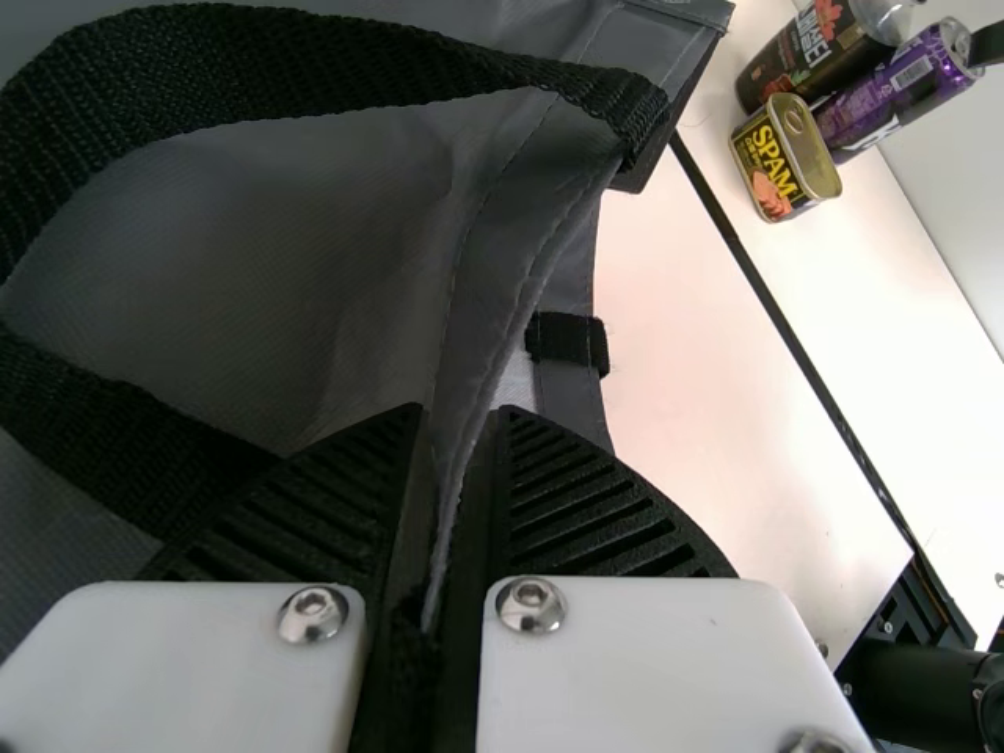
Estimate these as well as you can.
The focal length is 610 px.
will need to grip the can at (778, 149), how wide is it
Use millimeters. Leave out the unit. 65
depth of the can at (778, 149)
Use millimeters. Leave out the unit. 464
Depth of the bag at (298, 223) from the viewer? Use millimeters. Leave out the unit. 213
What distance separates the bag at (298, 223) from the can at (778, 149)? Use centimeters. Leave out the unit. 39.4
